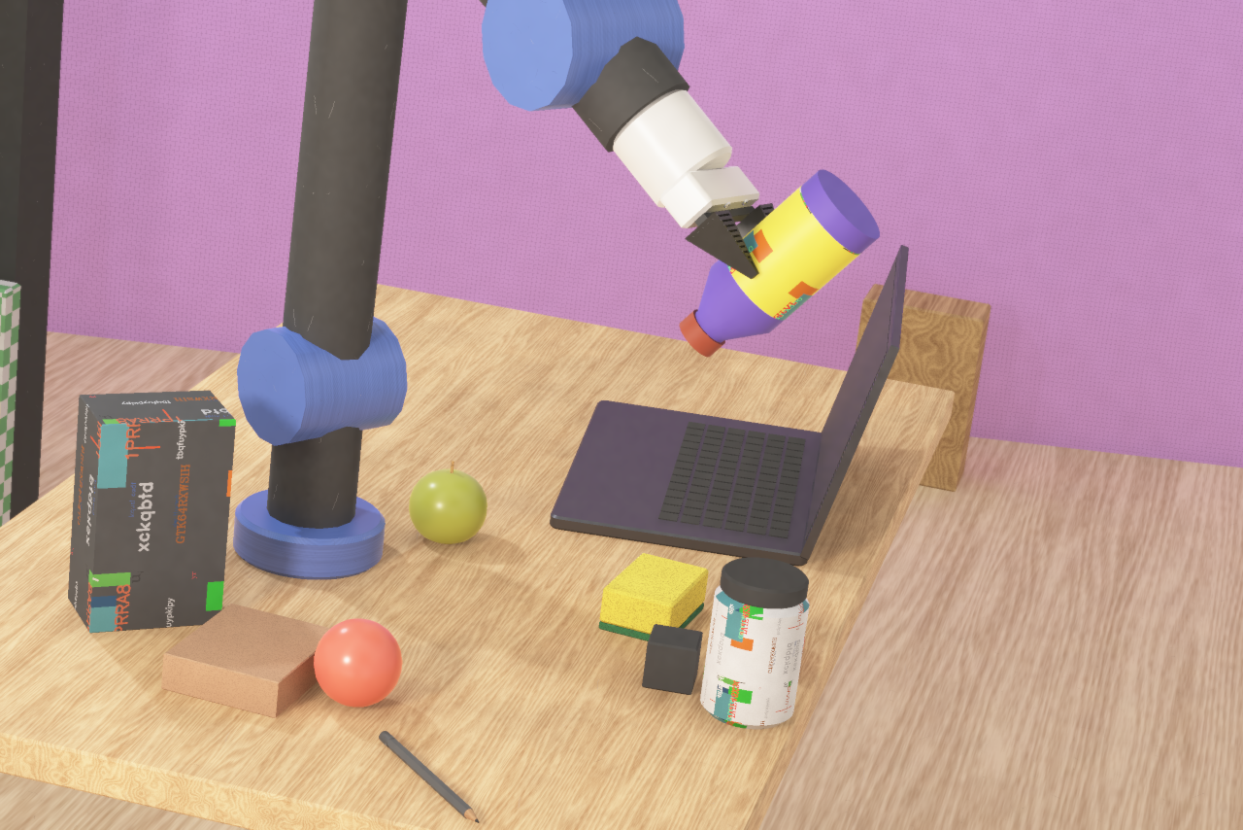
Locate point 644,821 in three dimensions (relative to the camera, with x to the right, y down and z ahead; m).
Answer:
(0.015, 0.273, 1.878)

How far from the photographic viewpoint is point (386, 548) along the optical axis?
7.483 ft

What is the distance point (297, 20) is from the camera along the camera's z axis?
17.018 ft

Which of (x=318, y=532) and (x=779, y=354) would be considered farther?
(x=779, y=354)

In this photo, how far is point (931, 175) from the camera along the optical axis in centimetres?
526.6

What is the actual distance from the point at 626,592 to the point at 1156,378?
339.6 centimetres

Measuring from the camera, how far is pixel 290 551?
2.189 m

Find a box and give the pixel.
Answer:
(151, 509)

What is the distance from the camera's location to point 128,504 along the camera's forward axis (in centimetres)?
203.6

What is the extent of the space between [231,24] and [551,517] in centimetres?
301.4

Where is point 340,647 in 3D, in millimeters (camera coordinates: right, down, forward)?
(-197, 163, 1963)

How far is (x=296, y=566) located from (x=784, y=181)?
3181 millimetres

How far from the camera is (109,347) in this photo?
5341 mm

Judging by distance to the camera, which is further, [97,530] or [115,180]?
[115,180]

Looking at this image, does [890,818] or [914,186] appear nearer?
[890,818]

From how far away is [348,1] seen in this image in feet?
6.786

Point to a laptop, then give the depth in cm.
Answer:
(727, 464), 253.0 cm

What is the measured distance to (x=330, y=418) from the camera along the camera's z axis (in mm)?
2168

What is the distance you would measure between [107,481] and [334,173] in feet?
0.958
